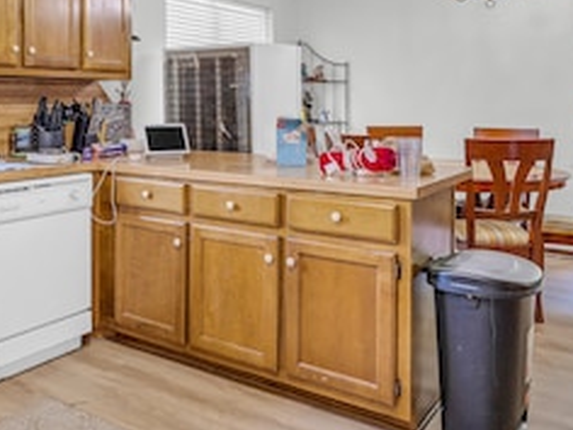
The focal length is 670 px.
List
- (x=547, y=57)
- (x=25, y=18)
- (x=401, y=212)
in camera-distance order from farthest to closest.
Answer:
(x=547, y=57), (x=25, y=18), (x=401, y=212)

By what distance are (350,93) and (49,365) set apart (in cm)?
436

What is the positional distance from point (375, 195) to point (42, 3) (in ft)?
6.26

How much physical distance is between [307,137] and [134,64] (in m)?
1.46

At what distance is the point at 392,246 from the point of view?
2544 mm

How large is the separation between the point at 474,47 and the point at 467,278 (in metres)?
4.01

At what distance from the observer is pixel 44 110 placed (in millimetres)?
3401

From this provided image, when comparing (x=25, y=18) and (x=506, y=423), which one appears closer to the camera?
(x=506, y=423)

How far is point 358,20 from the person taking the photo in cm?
639

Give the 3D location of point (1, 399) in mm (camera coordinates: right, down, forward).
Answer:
(-1137, 731, 2642)

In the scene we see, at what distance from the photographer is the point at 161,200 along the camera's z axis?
9.94 ft

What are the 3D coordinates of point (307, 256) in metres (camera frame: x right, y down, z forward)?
(0.06, 0.14, 2.71)

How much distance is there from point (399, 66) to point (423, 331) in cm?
405

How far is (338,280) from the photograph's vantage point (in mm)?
2666

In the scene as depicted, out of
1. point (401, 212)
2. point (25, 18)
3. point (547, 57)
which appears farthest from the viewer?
point (547, 57)

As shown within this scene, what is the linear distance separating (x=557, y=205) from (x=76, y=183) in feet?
14.2

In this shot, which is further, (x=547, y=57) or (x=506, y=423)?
(x=547, y=57)

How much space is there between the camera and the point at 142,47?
4.38 metres

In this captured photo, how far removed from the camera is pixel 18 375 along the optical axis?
112 inches

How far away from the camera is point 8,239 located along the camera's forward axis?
8.85 feet

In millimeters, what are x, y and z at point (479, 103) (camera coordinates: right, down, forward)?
(1574, -986, 6094)

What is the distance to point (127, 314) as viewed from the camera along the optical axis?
3220 mm

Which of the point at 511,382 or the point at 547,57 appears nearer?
the point at 511,382
